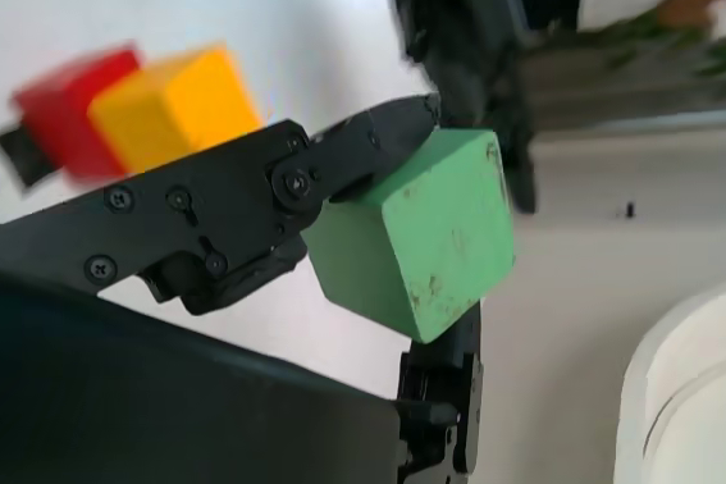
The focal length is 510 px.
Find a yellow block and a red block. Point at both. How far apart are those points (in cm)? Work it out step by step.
Yellow block: pixel (183, 105), depth: about 22.7 cm
Red block: pixel (55, 101), depth: about 23.1 cm
Difference across the image: about 6.1 cm
Depth difference = 23.1 - 22.7 = 0.4 cm
Straight-line distance = sqrt(difference across the image^2 + depth difference^2) = sqrt(6.1^2 + 0.4^2) = 6.1 cm
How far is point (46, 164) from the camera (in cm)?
25.6
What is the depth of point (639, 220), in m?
1.499
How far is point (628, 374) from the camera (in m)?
0.878
